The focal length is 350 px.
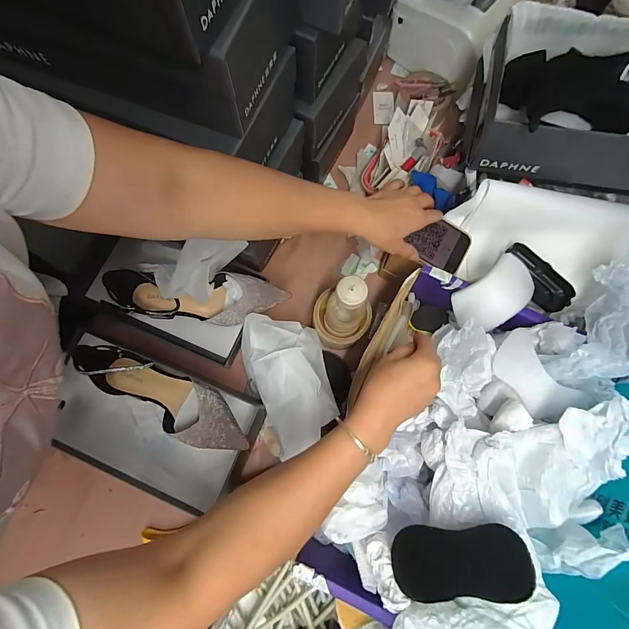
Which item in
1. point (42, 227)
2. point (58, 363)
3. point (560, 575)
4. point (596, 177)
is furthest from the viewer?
point (42, 227)

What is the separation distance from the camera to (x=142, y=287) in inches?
21.70

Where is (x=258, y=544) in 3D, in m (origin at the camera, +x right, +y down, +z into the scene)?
(-0.046, 0.190, 0.290)

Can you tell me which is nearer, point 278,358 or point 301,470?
point 301,470

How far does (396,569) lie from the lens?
0.355 m

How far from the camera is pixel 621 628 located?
307 millimetres

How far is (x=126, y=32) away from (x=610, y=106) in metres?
0.510

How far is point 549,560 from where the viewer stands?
0.368 m

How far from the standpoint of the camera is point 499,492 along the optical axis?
0.382 metres

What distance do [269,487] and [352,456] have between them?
0.081 meters

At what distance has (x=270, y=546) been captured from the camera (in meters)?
0.290

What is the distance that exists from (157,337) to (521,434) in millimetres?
541

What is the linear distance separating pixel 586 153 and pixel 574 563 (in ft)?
1.480

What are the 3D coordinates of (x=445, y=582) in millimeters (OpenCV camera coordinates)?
(124, 252, 331)

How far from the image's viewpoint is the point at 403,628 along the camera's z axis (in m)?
0.334

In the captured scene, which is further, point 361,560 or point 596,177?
point 596,177

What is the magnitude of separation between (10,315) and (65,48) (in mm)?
249

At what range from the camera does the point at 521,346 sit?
0.436m

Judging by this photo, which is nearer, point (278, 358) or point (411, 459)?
point (411, 459)

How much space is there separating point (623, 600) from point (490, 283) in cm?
32.6

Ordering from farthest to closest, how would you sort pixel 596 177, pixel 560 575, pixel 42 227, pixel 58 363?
pixel 42 227 > pixel 596 177 > pixel 560 575 > pixel 58 363

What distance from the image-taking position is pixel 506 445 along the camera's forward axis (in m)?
0.387

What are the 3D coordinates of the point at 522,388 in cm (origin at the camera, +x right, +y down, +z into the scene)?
(25.0, 8.9, 42.3)
